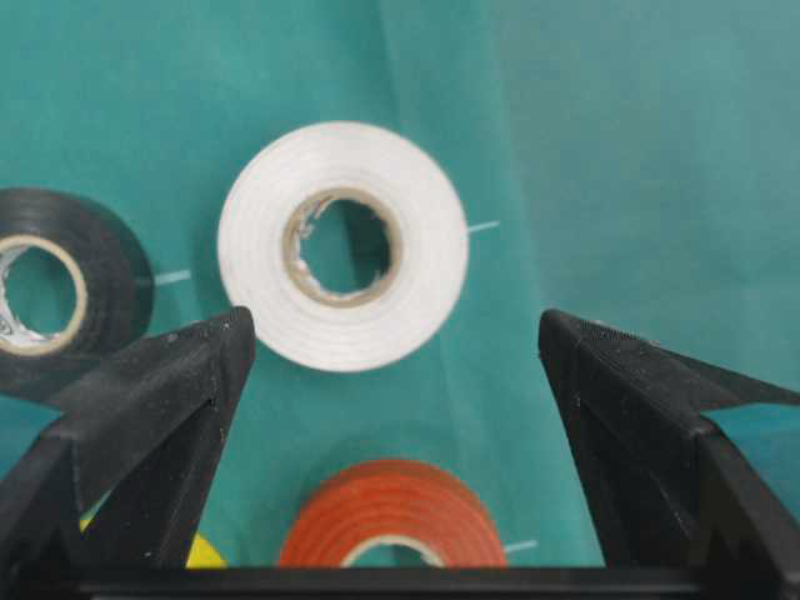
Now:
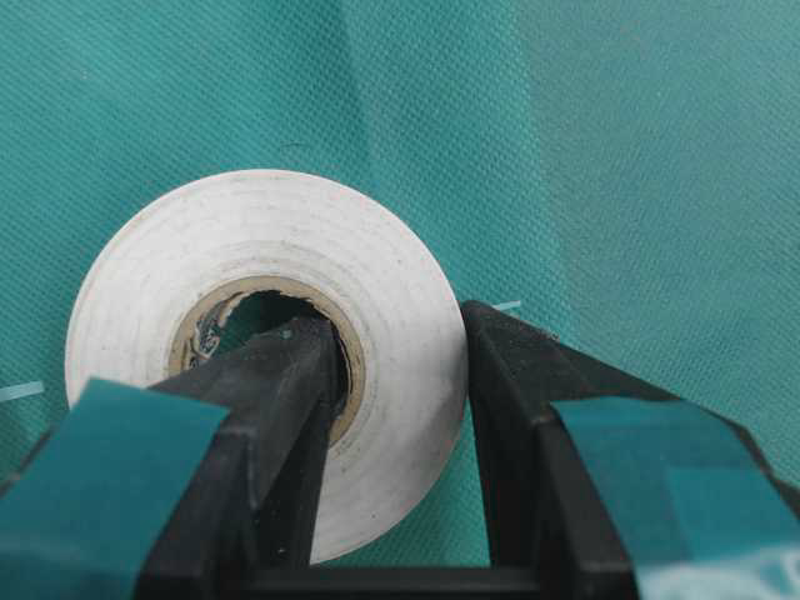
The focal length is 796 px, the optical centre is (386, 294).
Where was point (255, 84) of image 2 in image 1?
[329, 80]
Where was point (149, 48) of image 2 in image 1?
[262, 57]
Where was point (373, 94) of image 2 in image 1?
[403, 88]
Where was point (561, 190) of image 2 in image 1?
[523, 151]
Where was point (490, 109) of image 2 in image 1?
[478, 98]
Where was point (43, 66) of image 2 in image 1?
[194, 68]
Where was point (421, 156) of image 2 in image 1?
[434, 128]
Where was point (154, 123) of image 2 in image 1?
[264, 104]
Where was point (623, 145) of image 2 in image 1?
[563, 123]
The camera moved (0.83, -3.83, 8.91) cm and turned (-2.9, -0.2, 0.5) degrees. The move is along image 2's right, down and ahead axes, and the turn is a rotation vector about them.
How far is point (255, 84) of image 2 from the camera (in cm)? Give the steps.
Same point in image 1: (329, 80)
Lens distortion: small
With the camera's turn undone = (329, 80) rotated by (2.9, 0.2, -0.5) degrees = (329, 37)
Disparity in x = 329 - 255 = 74 px
Pixels from centre = 329 - 386 = -57 px
Depth = (focal length × move right - pixels from centre × move ahead) / disparity = (796 × 0.83 - (-57) × 8.91) / 74 = (660.68 - (-507.87)) / 74 = 1168.55 / 74 = 15.8 cm
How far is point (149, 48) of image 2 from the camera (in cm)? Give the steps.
Same point in image 1: (262, 57)
Lens distortion: small
With the camera's turn undone = (262, 57) rotated by (2.9, 0.2, -0.5) degrees = (261, 14)
Disparity in x = 261 - 149 = 112 px
Pixels from centre = 261 - 386 = -125 px
Depth = (focal length × move right - pixels from centre × move ahead) / disparity = (796 × 0.83 - (-125) × 8.91) / 112 = (660.68 - (-1113.75)) / 112 = 1774.43 / 112 = 15.8 cm
